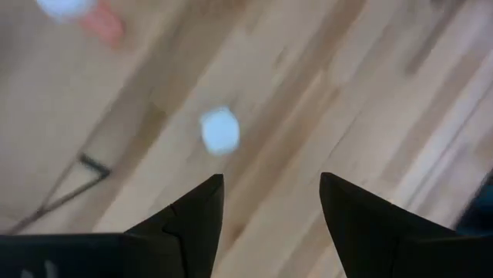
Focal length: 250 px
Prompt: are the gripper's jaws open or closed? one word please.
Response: open

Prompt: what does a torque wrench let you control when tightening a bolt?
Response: how tightly it's turned

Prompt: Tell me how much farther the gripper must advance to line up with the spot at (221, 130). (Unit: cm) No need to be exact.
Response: 16 centimetres

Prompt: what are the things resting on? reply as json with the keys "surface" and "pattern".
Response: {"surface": "wood", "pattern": "striped planks"}

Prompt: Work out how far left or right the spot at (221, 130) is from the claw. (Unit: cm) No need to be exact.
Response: left: 4 centimetres

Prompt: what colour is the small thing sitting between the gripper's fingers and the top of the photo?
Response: it's a pale bluish white.

